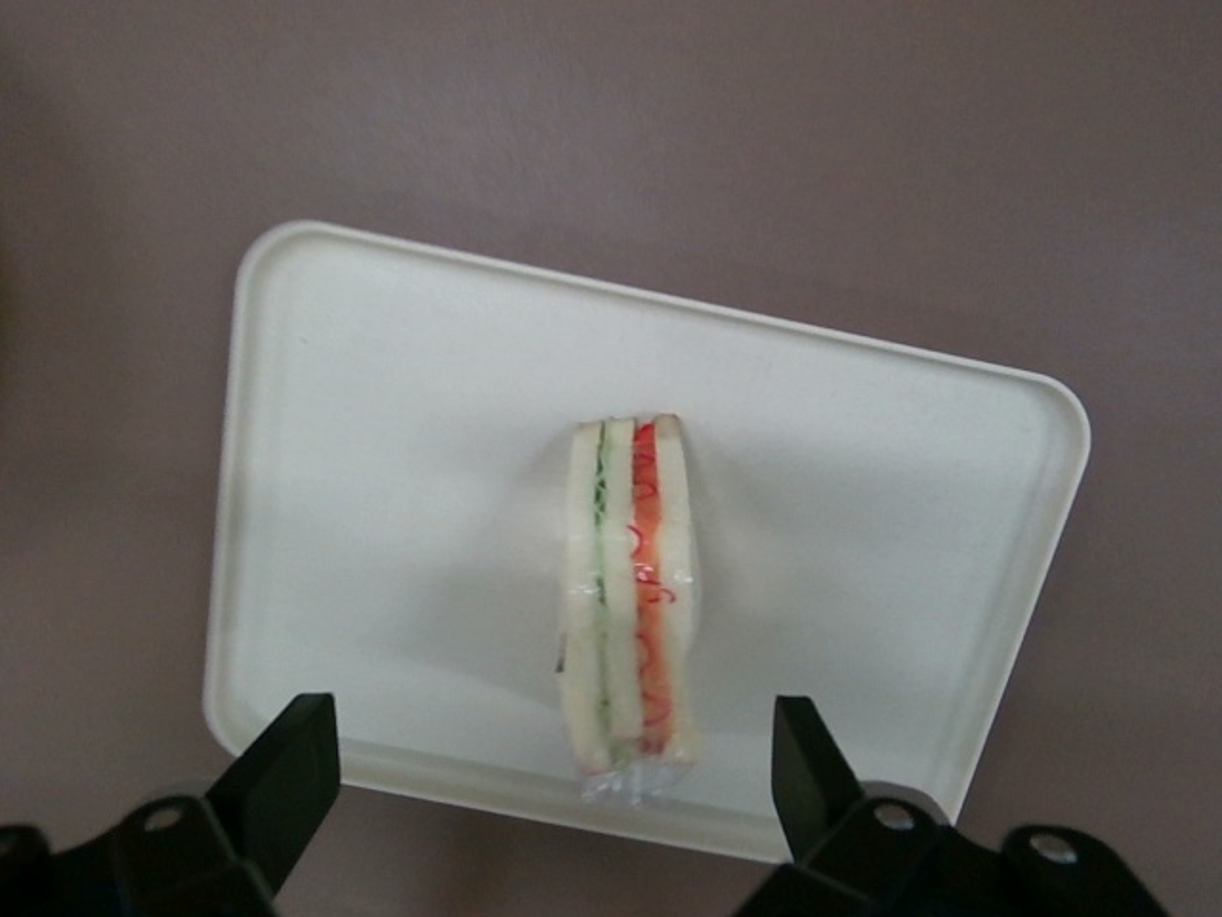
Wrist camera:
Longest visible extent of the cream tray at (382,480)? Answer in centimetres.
38.6
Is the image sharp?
No, the image is slightly soft and grainy, though the main objects are easy to make out.
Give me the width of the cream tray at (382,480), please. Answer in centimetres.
26.9
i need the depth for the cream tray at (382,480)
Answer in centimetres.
34.3
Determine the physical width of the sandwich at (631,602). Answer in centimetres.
5.1
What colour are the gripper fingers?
The gripper fingers are black.
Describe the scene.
A wrapped sandwich with green and red-orange fillings stands on its side on an off-white rectangular tray. The tray rests at an angle on a plain brownish surface. Two dark gripper fingers reach in from the bottom of the view.
